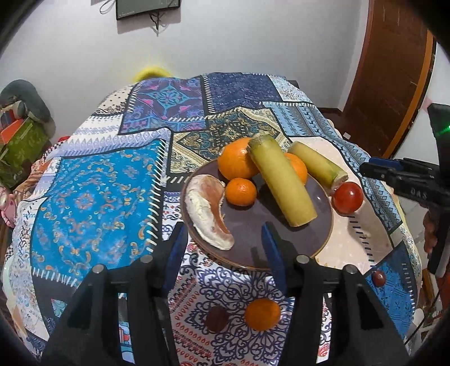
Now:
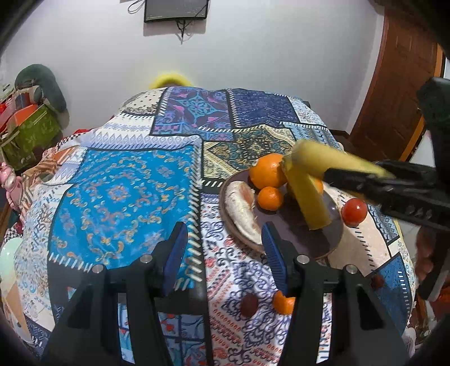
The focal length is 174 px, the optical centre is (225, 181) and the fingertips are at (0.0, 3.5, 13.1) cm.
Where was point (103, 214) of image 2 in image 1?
[71, 225]
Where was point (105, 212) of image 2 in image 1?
[73, 222]
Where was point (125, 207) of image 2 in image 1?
[90, 216]
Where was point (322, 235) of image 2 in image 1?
[307, 231]
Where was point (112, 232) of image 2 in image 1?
[80, 242]
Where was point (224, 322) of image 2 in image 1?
[190, 336]
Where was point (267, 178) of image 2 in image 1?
[235, 168]
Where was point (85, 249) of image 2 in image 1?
[59, 261]
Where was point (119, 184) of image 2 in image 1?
[86, 191]
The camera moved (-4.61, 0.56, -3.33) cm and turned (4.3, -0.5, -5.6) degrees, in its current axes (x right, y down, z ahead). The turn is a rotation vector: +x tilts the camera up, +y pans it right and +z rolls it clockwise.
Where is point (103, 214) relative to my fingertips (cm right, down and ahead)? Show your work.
Match in image 1: (71, 225)
Lens distortion: too large to triangulate
Depth ≈ 18.6 cm
Right of the camera ≈ -16.3 cm
Down from the camera ≈ 4.5 cm
From the fingertips = (right, down, depth) - fingertips = (-16.3, 4.5, 18.6) - (0.0, 3.5, 13.1) = (-16.3, 1.0, 5.5) cm
Between the fingers? no
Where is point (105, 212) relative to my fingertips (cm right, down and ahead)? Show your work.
Match in image 1: (73, 222)
Lens distortion: too large to triangulate
Depth ≈ 19.0 cm
Right of the camera ≈ -16.1 cm
Down from the camera ≈ 4.2 cm
From the fingertips = (right, down, depth) - fingertips = (-16.1, 4.2, 19.0) - (0.0, 3.5, 13.1) = (-16.1, 0.7, 5.9) cm
Between the fingers? no
